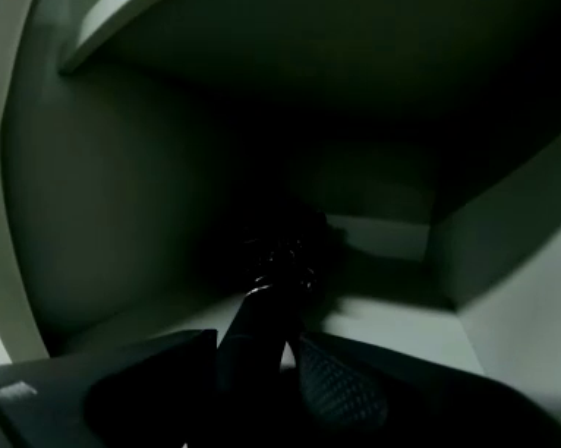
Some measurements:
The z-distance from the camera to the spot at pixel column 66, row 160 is 10.1 centimeters.
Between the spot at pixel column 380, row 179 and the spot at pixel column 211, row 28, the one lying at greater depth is the spot at pixel column 380, row 179.
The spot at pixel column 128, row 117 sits 13.9 centimeters from the camera.
